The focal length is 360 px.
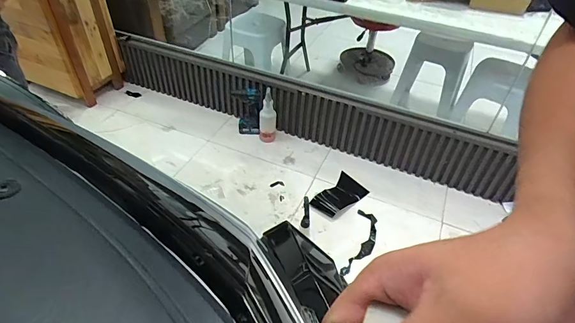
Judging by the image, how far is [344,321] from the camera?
19.4 centimetres

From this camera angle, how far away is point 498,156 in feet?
5.163

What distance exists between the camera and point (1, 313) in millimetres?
197

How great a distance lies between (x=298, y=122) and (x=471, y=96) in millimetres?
875

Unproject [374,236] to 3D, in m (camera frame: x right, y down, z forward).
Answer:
(0.365, 0.316, 1.524)

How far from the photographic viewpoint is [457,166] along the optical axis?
5.497ft

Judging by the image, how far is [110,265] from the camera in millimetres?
212

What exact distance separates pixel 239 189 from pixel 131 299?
148.0 centimetres

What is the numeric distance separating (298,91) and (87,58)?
1.125 metres

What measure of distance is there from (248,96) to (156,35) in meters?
0.778

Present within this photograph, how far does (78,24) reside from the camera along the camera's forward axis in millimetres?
1806

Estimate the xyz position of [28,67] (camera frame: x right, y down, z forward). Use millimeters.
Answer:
(-1303, -474, 1819)

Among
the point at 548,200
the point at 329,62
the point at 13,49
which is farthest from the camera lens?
the point at 329,62

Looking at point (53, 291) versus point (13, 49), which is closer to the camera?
point (53, 291)

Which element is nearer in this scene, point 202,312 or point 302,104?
point 202,312

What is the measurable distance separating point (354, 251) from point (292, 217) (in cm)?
29.8

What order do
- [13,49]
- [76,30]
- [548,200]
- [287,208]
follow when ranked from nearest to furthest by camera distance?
[548,200] < [13,49] < [287,208] < [76,30]

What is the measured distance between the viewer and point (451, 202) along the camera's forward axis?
1.679 meters

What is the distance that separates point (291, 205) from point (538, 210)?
1460 mm

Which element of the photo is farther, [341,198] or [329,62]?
[329,62]

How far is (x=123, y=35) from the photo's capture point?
6.740ft

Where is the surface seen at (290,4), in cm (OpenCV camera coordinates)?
(1.4, -75.7, 174.5)

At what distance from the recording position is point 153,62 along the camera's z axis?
209.6 cm
